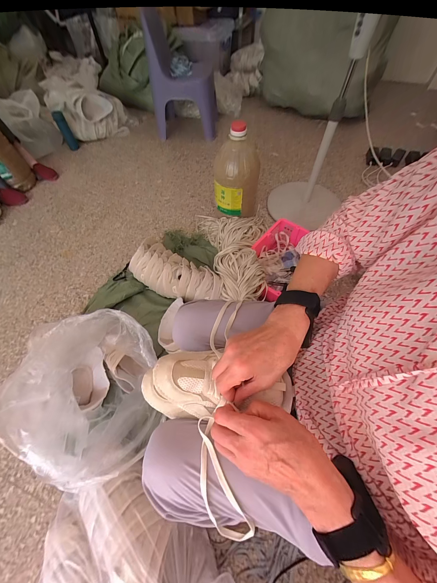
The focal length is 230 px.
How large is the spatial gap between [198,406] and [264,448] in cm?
13.4

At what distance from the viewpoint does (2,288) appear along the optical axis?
0.959 metres

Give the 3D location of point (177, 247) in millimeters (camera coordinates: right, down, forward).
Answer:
(-189, -204, 1045)

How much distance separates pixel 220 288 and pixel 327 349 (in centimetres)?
52.4

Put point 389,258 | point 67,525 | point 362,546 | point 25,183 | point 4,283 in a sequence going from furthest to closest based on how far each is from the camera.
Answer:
point 25,183, point 4,283, point 67,525, point 389,258, point 362,546

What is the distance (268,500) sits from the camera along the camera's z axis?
0.956 ft

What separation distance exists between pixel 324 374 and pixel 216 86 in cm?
191.1

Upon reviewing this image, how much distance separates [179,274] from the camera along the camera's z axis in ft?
2.773

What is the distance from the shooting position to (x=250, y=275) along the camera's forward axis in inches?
33.20

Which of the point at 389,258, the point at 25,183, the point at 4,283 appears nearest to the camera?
the point at 389,258

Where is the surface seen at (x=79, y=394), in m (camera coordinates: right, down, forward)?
(-0.411, 0.302, 0.664)

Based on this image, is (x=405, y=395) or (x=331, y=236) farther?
(x=331, y=236)

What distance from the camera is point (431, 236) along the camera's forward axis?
23.4 cm

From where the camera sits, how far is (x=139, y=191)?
125.3cm

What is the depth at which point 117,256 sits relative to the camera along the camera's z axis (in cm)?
104.8

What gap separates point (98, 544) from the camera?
1.509 ft

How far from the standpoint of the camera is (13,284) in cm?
97.3

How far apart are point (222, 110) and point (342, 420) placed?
92.75 inches

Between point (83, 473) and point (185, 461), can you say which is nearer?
point (185, 461)

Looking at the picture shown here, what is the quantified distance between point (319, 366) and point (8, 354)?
1.047 metres

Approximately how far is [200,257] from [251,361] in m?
0.827

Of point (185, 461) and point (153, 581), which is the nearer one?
point (185, 461)

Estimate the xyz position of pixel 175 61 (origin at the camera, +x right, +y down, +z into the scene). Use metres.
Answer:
(-0.206, -1.103, 1.081)
